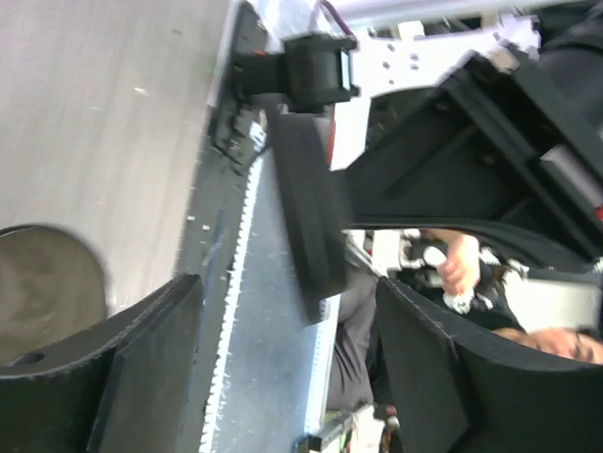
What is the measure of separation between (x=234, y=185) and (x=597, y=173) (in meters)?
0.407

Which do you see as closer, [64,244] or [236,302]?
[64,244]

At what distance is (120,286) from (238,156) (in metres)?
0.224

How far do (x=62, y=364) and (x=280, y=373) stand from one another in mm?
627

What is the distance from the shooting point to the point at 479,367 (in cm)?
6.7

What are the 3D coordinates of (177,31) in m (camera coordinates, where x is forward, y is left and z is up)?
(0.400, 0.125, 0.195)

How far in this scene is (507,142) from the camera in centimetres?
16.0

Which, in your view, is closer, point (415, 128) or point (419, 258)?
point (415, 128)

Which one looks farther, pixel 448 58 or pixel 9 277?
pixel 448 58

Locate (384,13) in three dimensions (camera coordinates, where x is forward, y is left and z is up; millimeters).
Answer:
(739, -152, 390)

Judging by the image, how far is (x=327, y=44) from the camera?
16.62 inches

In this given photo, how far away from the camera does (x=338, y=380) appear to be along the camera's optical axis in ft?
3.369

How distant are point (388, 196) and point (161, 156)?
280 mm

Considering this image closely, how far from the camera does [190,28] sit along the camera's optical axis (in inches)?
16.51

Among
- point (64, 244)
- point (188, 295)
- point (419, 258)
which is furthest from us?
point (419, 258)

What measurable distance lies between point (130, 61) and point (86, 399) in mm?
351

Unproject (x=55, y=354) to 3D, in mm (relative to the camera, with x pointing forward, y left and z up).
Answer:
(73, 46, -24)

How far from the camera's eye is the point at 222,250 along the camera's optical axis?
0.490 m

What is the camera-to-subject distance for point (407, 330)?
4.22 inches

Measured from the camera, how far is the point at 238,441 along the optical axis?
0.542m

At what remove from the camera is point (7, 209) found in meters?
0.259

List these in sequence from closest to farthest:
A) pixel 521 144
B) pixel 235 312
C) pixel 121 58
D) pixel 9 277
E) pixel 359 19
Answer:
pixel 521 144 → pixel 9 277 → pixel 121 58 → pixel 235 312 → pixel 359 19

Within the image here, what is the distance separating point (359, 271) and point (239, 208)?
0.643 metres
